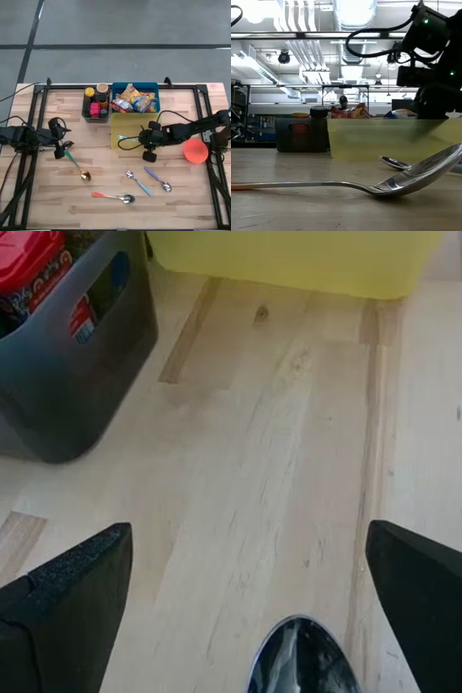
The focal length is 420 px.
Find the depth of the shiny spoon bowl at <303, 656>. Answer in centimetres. Roughly 13 cm.
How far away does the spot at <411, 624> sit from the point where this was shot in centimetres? Roughly 9 cm.
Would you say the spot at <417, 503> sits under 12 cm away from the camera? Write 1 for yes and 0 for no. 0
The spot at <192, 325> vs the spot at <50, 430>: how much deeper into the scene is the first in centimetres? Roughly 7 cm.
